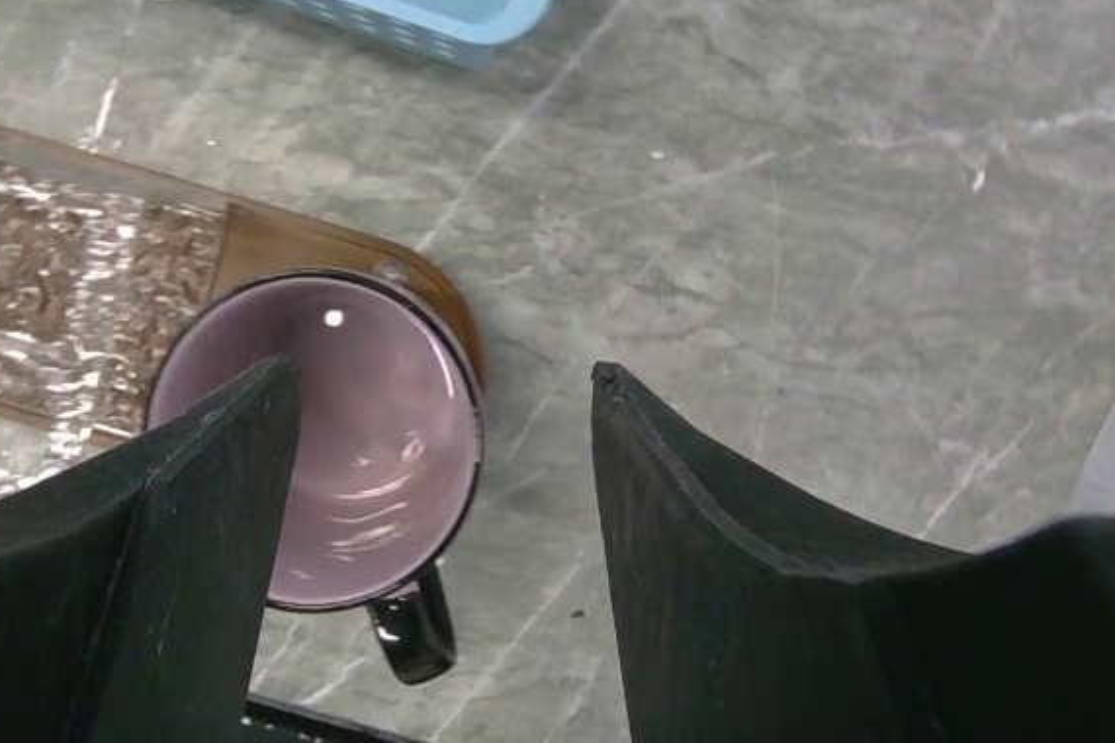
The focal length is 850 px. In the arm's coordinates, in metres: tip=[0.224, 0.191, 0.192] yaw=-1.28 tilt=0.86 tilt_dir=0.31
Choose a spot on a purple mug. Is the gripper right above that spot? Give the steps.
Purple mug: at (386, 474)
Going straight down, the gripper lands at: (457, 340)
Gap right in the image ≈ -0.028 m
Gap up in the image ≈ -0.052 m
Image right, in the arm's axes = (cos(yaw), sin(yaw)) = (cos(-1.28), sin(-1.28)) = (0.287, -0.958)
Image up, in the arm's axes = (-sin(yaw), cos(yaw)) = (0.958, 0.287)
Move = gap right * image right + gap up * image up = -0.028 * (0.287, -0.958) + (-0.052) * (0.958, 0.287) = (-0.058, 0.012) m
New position = tip + move = (0.224, 0.191) + (-0.058, 0.012) = (0.166, 0.203) m
Length of the move = sqrt((-0.058)^2 + 0.012^2) = 0.059 m
Lined up (within 0.02 m)? 0.059 >= 0.02, so no
